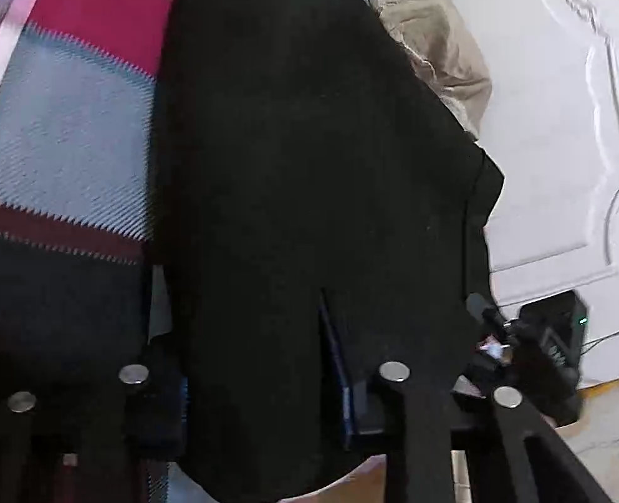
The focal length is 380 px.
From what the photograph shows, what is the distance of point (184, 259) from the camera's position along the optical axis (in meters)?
0.102

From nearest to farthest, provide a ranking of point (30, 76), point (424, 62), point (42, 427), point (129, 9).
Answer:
point (42, 427), point (30, 76), point (129, 9), point (424, 62)

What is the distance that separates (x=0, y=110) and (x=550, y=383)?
1.211ft

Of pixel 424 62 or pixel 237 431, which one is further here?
pixel 424 62

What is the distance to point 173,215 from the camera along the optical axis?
0.106 m

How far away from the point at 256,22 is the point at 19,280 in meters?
0.118

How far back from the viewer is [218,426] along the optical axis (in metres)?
0.091

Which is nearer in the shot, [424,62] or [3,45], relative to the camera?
[3,45]

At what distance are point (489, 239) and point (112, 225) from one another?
0.731 m

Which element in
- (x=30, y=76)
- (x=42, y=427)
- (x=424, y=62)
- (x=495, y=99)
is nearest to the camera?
(x=42, y=427)

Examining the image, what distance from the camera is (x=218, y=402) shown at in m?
0.092

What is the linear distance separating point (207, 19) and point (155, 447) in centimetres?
13.8

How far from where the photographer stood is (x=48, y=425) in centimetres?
6.1

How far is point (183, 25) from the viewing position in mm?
119

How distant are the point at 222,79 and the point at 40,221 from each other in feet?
0.244

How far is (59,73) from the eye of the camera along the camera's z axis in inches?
3.50

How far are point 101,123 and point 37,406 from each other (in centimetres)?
8.5

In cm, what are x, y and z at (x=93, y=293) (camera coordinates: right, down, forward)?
(-5.9, 1.3, 9.4)

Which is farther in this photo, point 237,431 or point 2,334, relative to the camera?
point 237,431

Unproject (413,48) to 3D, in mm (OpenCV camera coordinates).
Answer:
(163, -294, 495)

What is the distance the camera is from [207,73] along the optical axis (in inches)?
4.53

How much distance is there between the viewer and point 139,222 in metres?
0.110

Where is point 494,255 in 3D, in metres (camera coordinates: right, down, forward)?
(0.365, 0.017, 0.693)
